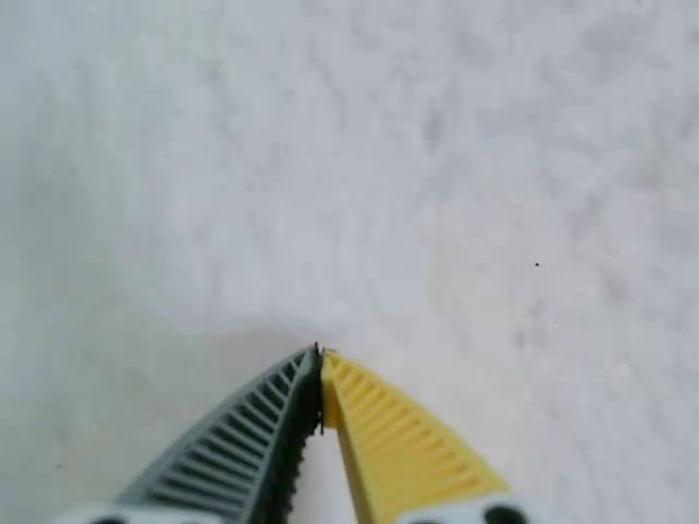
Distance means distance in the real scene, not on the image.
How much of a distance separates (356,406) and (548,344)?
0.065 m

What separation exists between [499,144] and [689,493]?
11.0 centimetres

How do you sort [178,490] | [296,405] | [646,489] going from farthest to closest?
[646,489]
[296,405]
[178,490]

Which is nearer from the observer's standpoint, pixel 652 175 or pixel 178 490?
pixel 178 490

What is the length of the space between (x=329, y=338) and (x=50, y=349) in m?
0.085

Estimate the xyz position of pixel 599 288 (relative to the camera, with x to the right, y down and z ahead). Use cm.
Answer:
(7.1, 0.7, 14.2)

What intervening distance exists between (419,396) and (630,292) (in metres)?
0.067

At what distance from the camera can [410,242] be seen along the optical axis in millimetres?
149

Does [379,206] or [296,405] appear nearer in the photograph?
[296,405]

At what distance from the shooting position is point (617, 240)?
0.144 meters

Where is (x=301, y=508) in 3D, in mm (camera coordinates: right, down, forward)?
(-13, 67, 136)

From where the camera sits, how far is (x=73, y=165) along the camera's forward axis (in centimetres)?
16.2

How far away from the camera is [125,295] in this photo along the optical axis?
0.498ft

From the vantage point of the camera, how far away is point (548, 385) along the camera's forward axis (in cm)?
13.8

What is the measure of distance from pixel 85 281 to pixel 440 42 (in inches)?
5.35

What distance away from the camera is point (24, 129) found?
0.166 meters

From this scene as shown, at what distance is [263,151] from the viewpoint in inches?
6.23

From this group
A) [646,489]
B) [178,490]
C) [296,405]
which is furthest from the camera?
[646,489]

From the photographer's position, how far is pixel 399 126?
156 mm

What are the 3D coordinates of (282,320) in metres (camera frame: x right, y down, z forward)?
(-0.020, 0.017, 0.147)

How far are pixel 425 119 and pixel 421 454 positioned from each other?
0.104m

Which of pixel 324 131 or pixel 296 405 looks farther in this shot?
pixel 324 131

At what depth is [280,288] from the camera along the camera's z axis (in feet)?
0.488
